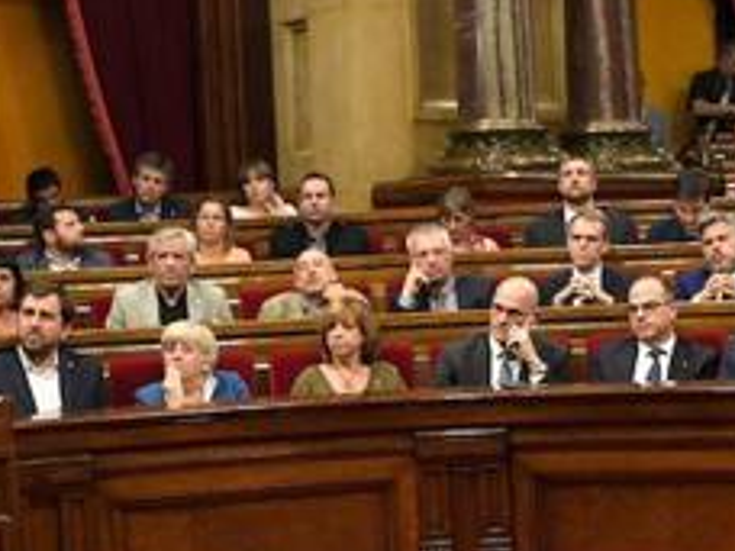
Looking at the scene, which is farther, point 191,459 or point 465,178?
point 465,178

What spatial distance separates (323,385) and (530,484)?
0.74 m

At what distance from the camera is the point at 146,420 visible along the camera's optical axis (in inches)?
196

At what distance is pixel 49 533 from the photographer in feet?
16.2

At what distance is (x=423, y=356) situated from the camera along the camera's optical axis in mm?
6654

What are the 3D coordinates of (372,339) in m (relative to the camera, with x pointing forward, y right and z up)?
(5.86, 0.01, -0.19)

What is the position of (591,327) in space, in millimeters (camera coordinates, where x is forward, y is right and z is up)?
(6472, 704, -163)

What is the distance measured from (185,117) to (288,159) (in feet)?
2.15

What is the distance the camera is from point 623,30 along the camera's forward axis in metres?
11.4

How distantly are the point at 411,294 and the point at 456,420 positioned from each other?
203 cm

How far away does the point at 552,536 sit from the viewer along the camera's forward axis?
528 cm

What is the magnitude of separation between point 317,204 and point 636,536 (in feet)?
12.6

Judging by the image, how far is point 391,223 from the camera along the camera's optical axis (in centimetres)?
1006

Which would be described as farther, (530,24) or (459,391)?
(530,24)

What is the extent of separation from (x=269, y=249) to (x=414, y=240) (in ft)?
6.93

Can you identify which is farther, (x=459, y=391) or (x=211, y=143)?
(x=211, y=143)

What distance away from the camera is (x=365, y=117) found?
11370 millimetres

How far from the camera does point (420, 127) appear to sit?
11501mm

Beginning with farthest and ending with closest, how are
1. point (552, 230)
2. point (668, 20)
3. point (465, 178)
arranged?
point (668, 20), point (465, 178), point (552, 230)

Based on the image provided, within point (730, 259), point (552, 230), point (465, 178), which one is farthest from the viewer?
point (465, 178)

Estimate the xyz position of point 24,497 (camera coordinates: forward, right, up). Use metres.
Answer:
(4.88, -0.83, -0.54)

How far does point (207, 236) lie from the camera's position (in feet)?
27.7

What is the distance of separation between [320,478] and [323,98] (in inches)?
259
